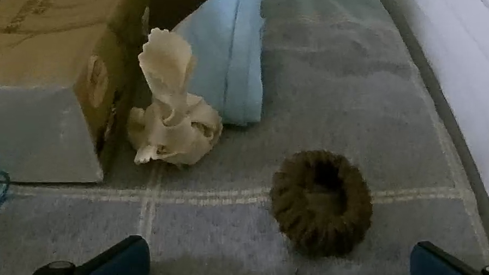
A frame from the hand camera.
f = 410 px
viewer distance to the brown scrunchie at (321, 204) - 6.2 inches.
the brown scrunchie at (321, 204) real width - 1.6 inches.
